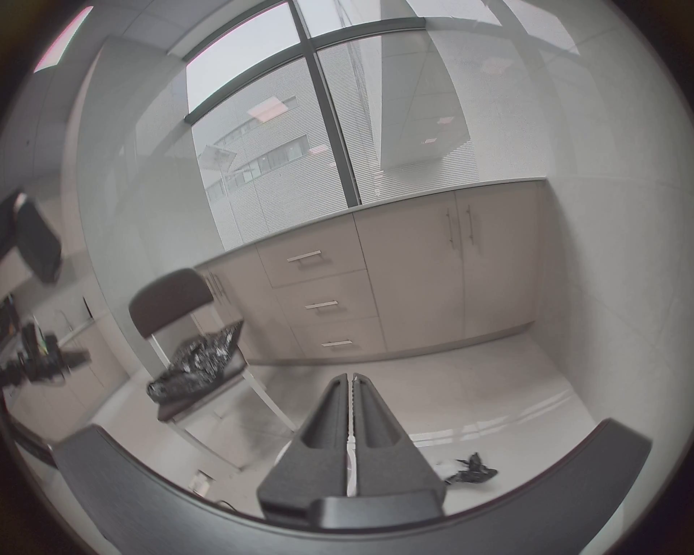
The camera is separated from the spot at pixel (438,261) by 658 millimeters.
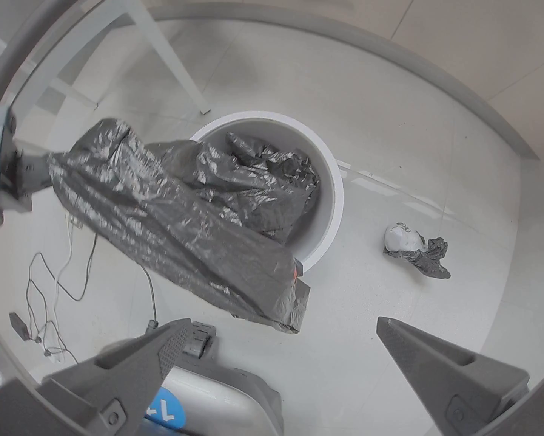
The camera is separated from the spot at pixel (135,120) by 520 millimeters.
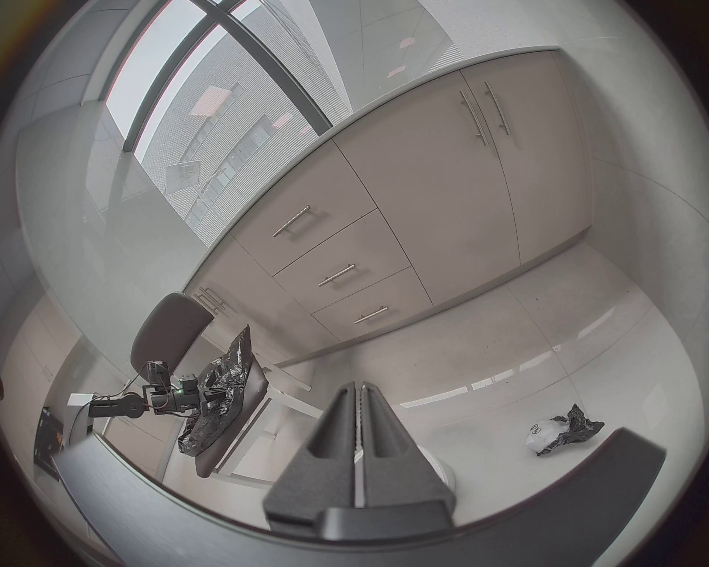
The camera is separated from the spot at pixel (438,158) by 407 millimeters.
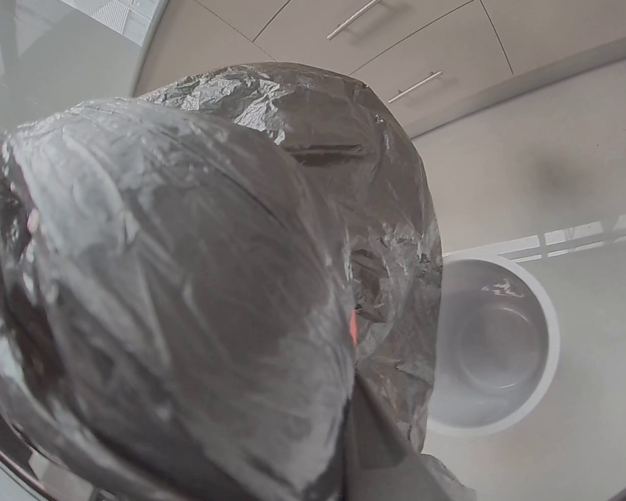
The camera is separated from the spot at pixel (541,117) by 463 millimeters.
